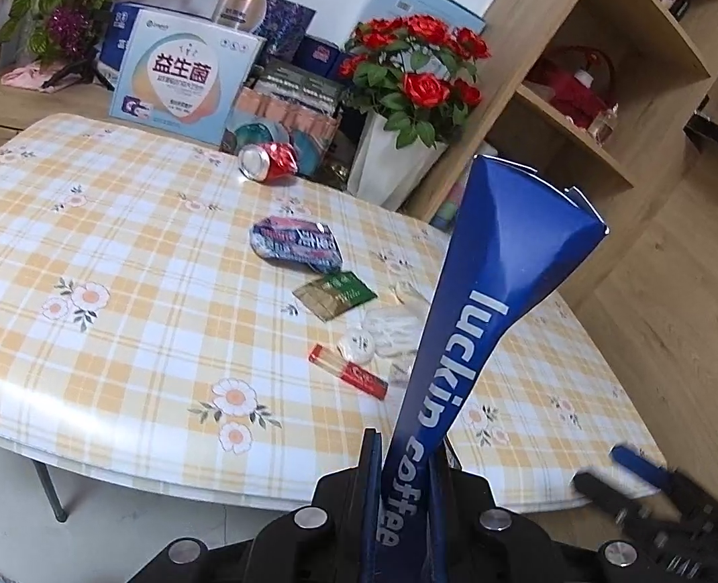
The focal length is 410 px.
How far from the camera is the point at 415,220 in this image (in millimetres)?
831

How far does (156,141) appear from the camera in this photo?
61.9 cm

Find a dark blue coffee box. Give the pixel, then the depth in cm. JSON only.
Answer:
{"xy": [491, 303], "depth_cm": 8.2}

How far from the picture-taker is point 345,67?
748 mm

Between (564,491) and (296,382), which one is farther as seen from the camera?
(564,491)

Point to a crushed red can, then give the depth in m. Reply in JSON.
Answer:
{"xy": [268, 160], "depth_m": 0.622}

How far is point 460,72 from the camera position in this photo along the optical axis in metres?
0.765

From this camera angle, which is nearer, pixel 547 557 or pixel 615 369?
pixel 547 557

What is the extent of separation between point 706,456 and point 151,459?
0.916m

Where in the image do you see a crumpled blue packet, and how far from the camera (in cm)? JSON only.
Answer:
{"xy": [295, 241], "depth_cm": 51.7}

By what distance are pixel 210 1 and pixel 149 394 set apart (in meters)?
0.900

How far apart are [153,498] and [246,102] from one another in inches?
28.96

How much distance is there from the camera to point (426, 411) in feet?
0.303

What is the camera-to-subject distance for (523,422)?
18.50 inches

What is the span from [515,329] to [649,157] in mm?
592

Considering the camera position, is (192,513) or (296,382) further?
(192,513)

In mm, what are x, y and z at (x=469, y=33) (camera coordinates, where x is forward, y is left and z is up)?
(633, -186, 481)

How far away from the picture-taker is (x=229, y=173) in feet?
2.081

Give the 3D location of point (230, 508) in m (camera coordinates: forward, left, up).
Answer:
(0.686, 0.256, -0.406)

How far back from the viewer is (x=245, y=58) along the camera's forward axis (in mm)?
675
